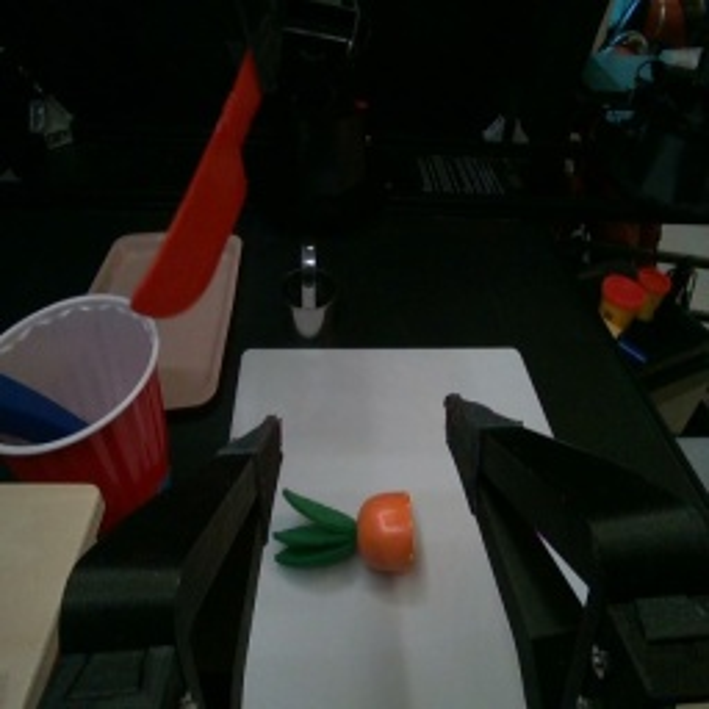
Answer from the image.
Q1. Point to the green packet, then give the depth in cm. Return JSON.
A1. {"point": null, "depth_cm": null}

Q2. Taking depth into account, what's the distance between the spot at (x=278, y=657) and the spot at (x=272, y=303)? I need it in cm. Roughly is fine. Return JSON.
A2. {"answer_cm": 26}

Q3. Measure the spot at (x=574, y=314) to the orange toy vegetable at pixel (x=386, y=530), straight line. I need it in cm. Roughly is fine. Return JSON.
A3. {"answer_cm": 31}

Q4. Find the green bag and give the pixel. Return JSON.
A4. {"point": null}

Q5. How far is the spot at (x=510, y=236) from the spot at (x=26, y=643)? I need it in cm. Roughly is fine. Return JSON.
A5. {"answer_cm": 54}

